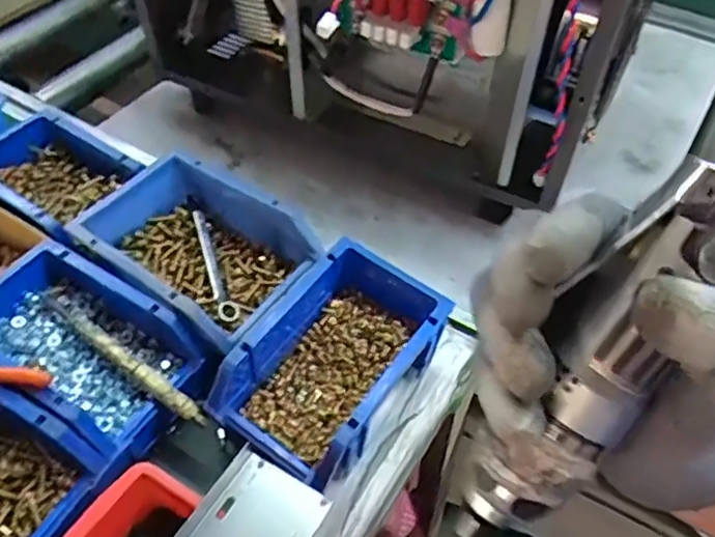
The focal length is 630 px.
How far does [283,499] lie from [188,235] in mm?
265

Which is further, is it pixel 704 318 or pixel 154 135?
pixel 154 135

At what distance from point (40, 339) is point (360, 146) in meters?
0.38

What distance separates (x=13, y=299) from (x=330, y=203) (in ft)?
1.02

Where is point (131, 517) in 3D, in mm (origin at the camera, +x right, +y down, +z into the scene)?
(-145, 160, 403)

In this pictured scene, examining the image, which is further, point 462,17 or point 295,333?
point 462,17

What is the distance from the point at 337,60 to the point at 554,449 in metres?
0.50

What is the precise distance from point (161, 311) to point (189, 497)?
13.3cm

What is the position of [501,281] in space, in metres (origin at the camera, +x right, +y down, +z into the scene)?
(0.049, 0.004, 0.215)

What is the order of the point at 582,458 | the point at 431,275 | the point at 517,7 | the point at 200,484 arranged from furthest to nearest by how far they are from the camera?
the point at 431,275 → the point at 517,7 → the point at 200,484 → the point at 582,458

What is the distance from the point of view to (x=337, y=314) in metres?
0.49

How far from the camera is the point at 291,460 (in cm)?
41.4

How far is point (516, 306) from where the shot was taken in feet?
0.69

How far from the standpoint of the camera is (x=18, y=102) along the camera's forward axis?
2.477 feet

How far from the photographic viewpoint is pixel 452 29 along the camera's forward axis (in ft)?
1.79

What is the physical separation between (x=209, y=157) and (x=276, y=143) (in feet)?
0.25

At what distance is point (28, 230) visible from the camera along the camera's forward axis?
1.670 feet

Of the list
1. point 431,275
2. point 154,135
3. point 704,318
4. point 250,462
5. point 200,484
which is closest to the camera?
point 704,318

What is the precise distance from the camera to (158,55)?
70.6 centimetres

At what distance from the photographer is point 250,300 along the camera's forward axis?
510 mm

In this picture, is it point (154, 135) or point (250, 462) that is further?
point (154, 135)

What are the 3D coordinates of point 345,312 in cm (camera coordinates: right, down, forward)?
(-0.9, 3.5, 49.4)

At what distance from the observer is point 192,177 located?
559mm
